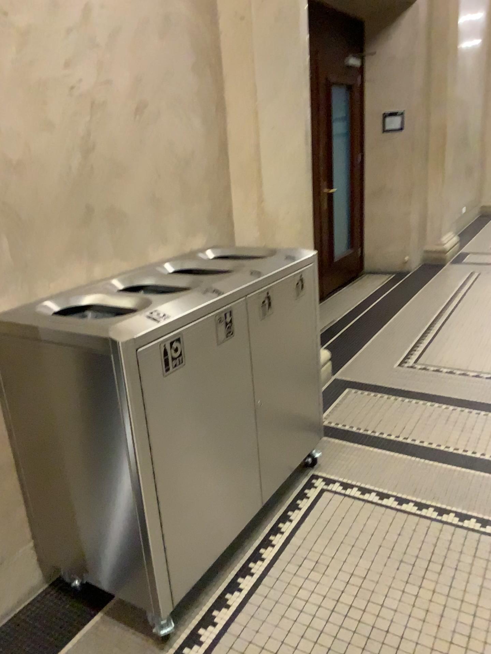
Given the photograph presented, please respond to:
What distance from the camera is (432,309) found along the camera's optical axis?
4645 mm

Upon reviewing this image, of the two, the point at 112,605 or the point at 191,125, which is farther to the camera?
the point at 191,125

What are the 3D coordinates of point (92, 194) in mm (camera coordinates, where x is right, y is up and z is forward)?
(-559, 475, 1970)

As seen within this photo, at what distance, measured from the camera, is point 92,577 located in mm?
1774

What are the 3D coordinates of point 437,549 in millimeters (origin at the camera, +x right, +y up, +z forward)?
(689, -810, 1964)

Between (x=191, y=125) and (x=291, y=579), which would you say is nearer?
(x=291, y=579)

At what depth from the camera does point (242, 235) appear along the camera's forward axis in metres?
2.71

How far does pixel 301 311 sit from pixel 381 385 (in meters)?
1.29

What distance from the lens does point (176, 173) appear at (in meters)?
2.37

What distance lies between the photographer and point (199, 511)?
1.74 metres

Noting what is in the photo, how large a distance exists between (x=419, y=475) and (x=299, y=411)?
622 millimetres

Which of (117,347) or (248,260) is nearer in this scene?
(117,347)

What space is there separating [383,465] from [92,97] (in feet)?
6.38

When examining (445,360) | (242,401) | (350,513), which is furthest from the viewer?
(445,360)

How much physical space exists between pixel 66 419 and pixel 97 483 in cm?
21

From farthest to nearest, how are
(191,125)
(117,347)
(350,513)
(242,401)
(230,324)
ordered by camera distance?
(191,125) > (350,513) > (242,401) > (230,324) > (117,347)

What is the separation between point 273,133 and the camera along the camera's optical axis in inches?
108

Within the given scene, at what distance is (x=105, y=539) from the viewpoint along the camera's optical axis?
1.65 m

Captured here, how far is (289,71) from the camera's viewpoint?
283cm

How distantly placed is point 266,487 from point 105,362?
3.35 ft

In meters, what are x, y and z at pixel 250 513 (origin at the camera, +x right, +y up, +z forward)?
(0.02, -0.73, 2.10)

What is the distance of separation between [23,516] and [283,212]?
1906mm

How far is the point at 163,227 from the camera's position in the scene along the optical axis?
234cm
